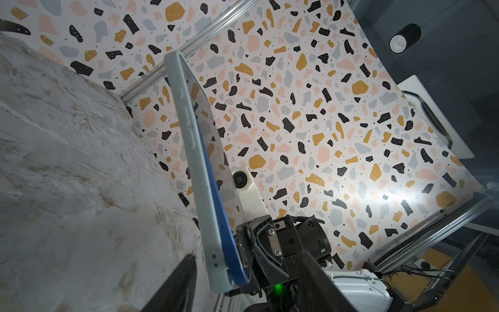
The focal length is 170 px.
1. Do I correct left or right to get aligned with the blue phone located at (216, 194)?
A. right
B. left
B. left
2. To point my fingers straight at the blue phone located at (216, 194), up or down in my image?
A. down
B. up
B. up
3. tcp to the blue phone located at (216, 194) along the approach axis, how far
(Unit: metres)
0.022 meters.
